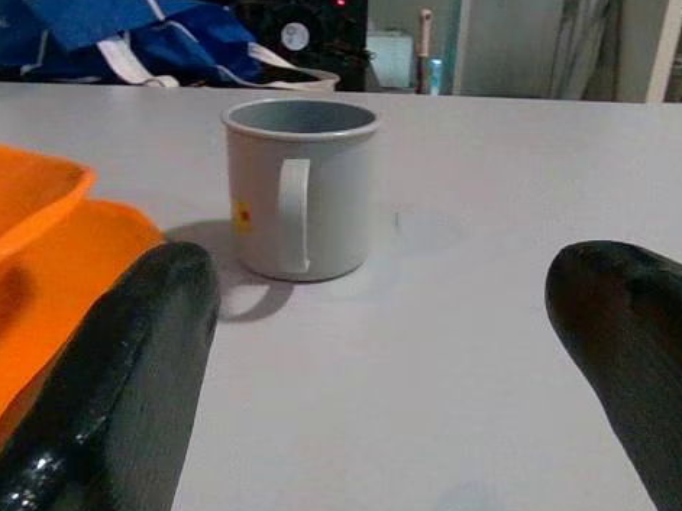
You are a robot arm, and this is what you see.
1. What depth does the camera see the point at (76,196) at in millimeters?
234
2. The point at (157,311) or the point at (377,128), farther from camera?
point at (377,128)
3. How do the point at (49,287) and the point at (480,223) compare, which is closer to the camera?
point at (49,287)
4. Measure how far the point at (377,128) and the point at (299,261) are from each other. [millimeters]
80
5. What is the depth value of the point at (681,307) in millimeters?
73
6. How far away does the point at (299,261) sit from the point where this was shot in millimeters?
270
7. If you stretched a string from the point at (49,287) straight to the point at (681,307), how long would it be in millimeters?
266
